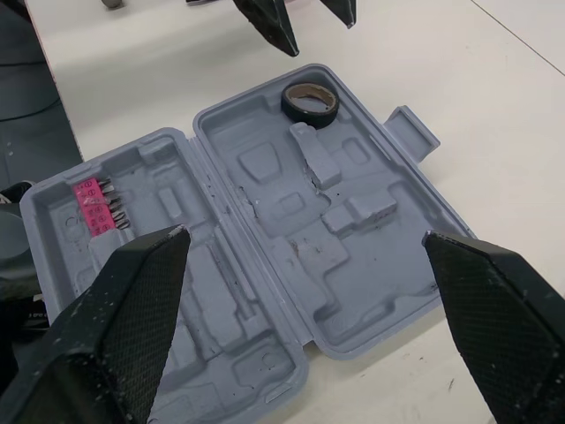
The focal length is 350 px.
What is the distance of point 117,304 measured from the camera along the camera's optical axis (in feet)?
0.200

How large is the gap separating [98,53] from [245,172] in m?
0.203

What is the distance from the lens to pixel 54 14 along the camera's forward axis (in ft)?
1.131

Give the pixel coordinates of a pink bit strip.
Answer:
[93, 202]

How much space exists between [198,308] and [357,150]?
0.154 meters

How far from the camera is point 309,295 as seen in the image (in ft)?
0.670

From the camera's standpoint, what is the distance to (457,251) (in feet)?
0.274

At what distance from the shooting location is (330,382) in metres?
0.198

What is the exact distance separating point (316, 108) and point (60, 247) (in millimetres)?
209

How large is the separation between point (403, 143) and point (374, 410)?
6.73 inches

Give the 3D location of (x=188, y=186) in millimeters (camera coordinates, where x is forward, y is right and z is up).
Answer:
(242, -66, 21)

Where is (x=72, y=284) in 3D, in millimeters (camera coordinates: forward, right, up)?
(218, -134, -43)

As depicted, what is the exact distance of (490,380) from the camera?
0.073 meters

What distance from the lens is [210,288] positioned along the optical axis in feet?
0.675

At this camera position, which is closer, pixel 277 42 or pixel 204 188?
pixel 277 42

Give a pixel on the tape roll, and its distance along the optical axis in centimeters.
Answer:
(309, 114), 25.3 centimeters

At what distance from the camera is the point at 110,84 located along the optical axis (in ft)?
0.988

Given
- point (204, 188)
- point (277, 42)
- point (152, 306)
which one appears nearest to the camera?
point (152, 306)

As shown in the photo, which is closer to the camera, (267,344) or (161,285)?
(161,285)
